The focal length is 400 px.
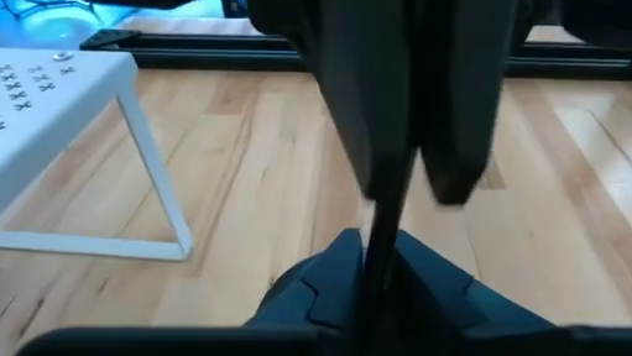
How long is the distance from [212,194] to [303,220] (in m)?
0.091

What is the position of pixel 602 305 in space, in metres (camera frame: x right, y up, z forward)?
(0.198, -0.089, 0.263)

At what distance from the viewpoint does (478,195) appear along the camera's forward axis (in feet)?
1.156

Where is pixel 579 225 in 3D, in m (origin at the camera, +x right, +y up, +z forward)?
(0.220, -0.040, 0.320)

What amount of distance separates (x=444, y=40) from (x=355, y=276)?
1.80 inches

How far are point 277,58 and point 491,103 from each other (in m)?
0.510

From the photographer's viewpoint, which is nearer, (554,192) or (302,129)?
(554,192)

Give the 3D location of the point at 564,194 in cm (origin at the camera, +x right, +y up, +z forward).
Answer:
(22.6, -1.5, 34.9)

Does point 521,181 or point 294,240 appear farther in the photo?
point 521,181

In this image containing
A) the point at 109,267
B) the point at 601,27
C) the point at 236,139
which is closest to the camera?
the point at 601,27

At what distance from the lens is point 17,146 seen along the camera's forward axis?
15.5 cm

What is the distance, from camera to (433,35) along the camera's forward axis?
0.067m

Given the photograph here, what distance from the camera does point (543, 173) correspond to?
0.371 meters

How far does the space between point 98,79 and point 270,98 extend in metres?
0.309

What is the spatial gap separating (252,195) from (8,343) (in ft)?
0.638

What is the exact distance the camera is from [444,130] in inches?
2.64

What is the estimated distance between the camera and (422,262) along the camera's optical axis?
0.081 m

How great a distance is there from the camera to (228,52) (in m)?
0.563

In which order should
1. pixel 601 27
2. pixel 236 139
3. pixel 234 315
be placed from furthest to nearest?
pixel 236 139
pixel 234 315
pixel 601 27

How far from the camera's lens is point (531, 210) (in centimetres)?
33.5

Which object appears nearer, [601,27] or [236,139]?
[601,27]

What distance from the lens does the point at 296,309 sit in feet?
0.208

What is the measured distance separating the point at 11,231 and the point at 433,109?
38.9cm
